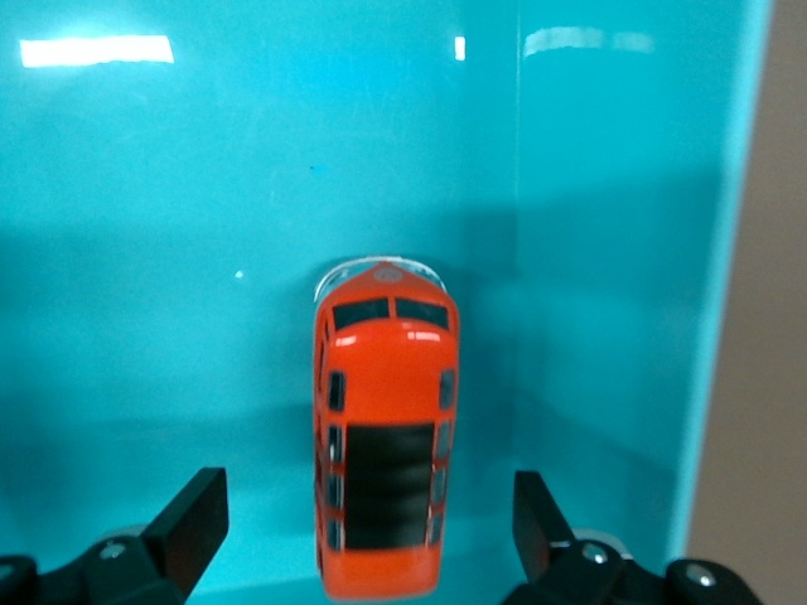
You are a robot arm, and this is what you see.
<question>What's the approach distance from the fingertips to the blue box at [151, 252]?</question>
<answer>Looks like 2.6 cm.</answer>
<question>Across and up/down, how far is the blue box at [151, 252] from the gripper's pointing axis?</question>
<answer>The gripper should go 8.3 cm left and 7.7 cm up.</answer>
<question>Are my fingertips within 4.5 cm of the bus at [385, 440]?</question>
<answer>yes</answer>
